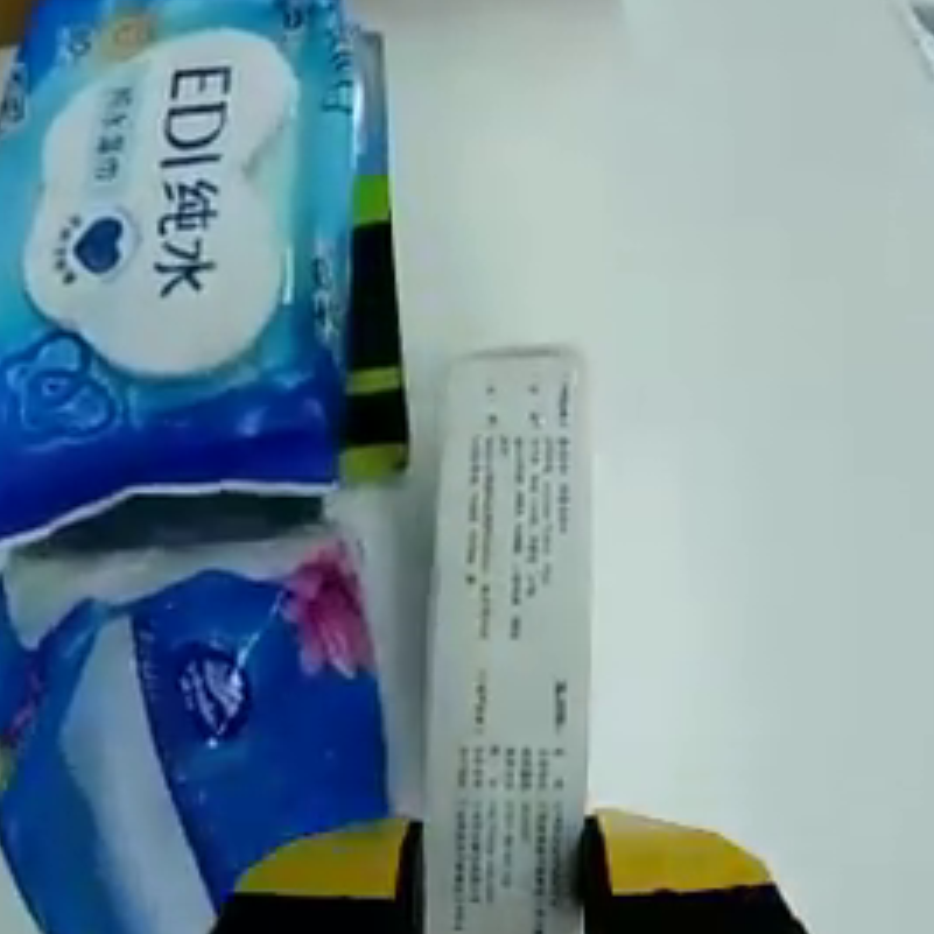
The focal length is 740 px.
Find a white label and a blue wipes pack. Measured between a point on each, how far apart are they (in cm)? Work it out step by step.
White label: at (512, 599), depth ≈ 12.9 cm
Blue wipes pack: at (155, 274), depth ≈ 16.3 cm
Offset across the image ≈ 11.5 cm
Depth offset = 16.3 - 12.9 = 3.4 cm
Distance = sqrt(offset across the image^2 + depth offset^2) = sqrt(11.5^2 + 3.4^2) = 12.0 cm
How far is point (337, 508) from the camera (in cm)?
19.3
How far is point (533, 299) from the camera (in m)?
0.208
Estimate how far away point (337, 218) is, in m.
0.172
